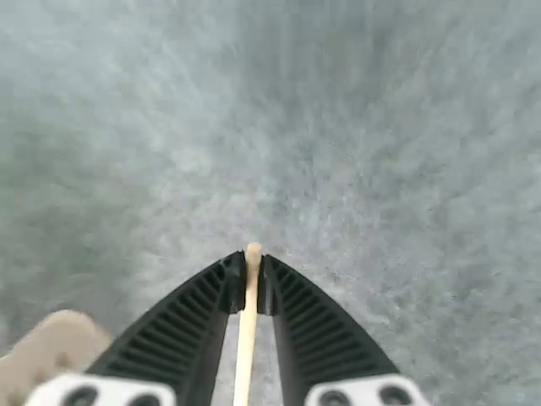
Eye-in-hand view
distance from the spot at 445,125 to the spot at 406,189 (inches)? Leave out the unit.
Answer: 1.3
What's the camera's distance to the spot at 488,339 (inches)? Leave out the unit.
Answer: 7.6
Work out how far the spot at 66,189 is from the camera's viewpoint. Report lengths in inches. Leave out the unit.
Answer: 8.1
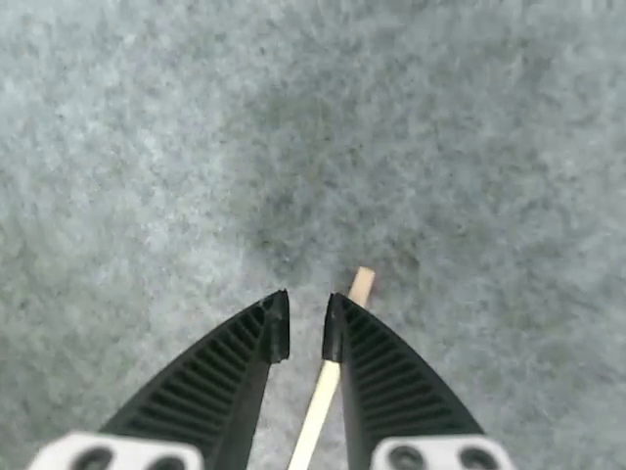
distance from the spot at 527,352 to the spot at 157,106 (inches)? Leave out the unit.
Answer: 5.1
What's the camera's distance to the spot at 535,15 (inches)? Leave out the unit.
Answer: 4.4
Work out how far the spot at 388,382 is from the camera's viewpoint. Report lengths in inches. Leave out the unit.
Answer: 3.6
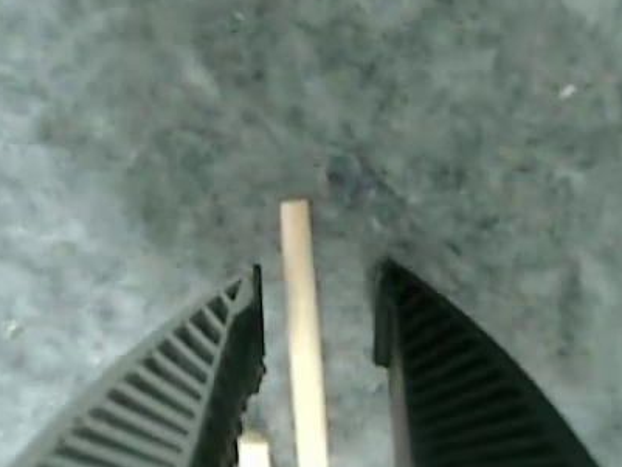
distance from the spot at 303,55 to the spot at 186,207 (inches)? Leave out the unit.
Answer: 1.3
What's the camera's distance to the spot at 186,207 (inches)? Leave out the unit.
Answer: 4.9
Work out how far the spot at 523,385 is from the camera's viewpoint. Report lengths in inches. Leave out the unit.
Answer: 3.8
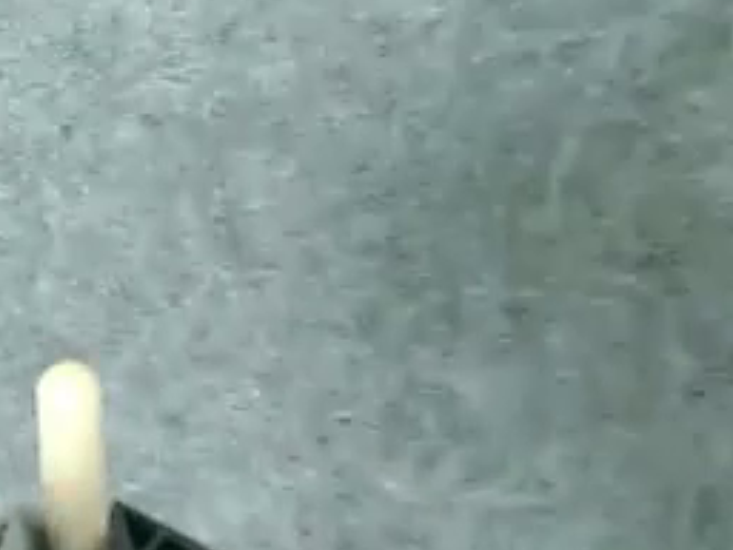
distance from the spot at 677,275 to the spot at 69,55 (inches)? Leave out the unit.
Answer: 5.4
What's the camera's distance to the spot at 725,275 (inches)? Leave out the unit.
Answer: 10.6
Work out how far the spot at 472,121 is from the camera's viewpoint. Report lengths in inches. Leave out the unit.
Answer: 10.9
